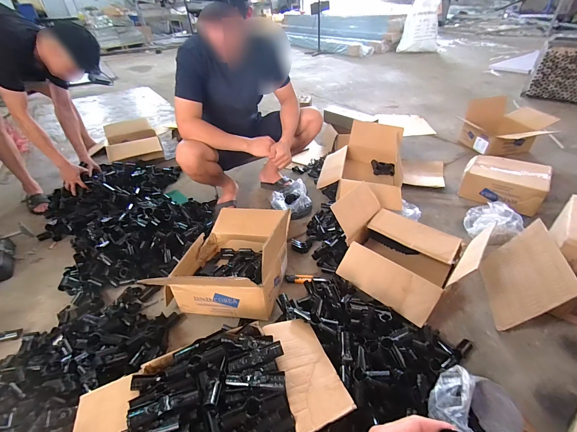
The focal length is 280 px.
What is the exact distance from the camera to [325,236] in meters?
1.223

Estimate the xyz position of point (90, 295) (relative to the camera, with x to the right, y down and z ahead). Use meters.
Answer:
(-0.717, 0.289, 1.013)

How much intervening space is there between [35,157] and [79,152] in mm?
692

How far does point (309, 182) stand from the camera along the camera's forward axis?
165.6 centimetres

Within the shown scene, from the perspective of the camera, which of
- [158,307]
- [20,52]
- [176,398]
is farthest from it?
[20,52]

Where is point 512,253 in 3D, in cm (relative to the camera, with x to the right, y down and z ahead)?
(79.0, 13.2, 98.9)

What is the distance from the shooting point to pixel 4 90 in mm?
1209

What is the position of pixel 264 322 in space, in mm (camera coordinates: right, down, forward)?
(-75, 336, 887)

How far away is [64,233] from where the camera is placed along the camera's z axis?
1.308m

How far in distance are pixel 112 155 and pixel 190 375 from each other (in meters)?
1.608

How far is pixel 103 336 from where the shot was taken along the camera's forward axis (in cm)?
82.2

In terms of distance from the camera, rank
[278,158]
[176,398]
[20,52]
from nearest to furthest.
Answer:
[176,398] → [278,158] → [20,52]

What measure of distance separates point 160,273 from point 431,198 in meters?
1.347

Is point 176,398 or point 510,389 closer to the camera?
point 176,398

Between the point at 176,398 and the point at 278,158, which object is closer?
the point at 176,398

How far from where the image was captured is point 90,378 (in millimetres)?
710

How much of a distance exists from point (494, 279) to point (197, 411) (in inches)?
40.39

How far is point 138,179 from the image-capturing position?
1.537 m

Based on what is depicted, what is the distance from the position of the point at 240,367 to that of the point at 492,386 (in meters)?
0.587

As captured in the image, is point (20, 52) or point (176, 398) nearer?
point (176, 398)

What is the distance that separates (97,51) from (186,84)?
69.3 centimetres

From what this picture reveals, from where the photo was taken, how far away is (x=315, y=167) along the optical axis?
173.0 centimetres

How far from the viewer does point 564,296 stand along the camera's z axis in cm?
74.1
